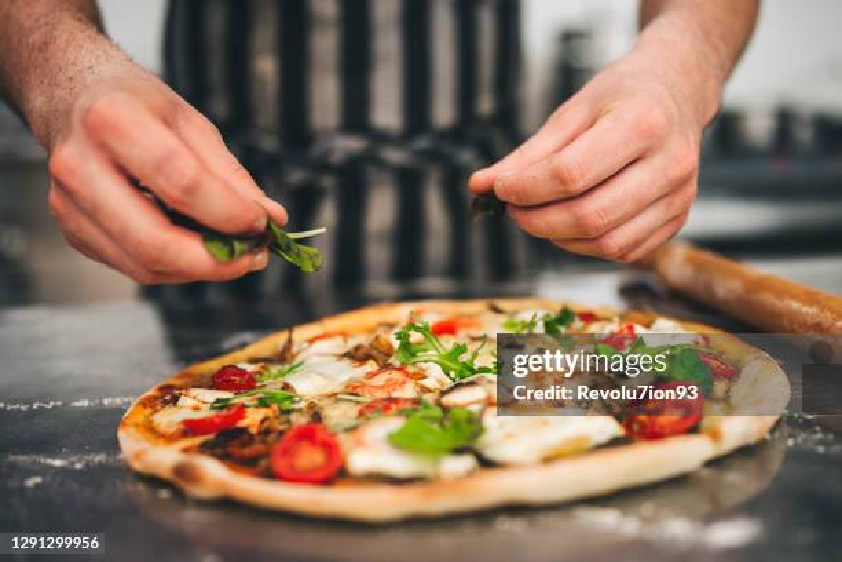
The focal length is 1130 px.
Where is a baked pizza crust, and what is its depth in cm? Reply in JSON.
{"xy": [453, 491], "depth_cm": 47.1}
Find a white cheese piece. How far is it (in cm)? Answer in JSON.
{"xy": [541, 435], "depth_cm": 50.9}
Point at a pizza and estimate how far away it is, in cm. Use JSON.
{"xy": [432, 415], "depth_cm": 52.3}
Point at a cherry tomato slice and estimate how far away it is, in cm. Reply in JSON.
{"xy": [666, 415], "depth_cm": 52.9}
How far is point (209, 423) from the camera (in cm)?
55.3
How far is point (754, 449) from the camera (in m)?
0.528
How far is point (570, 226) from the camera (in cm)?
60.5
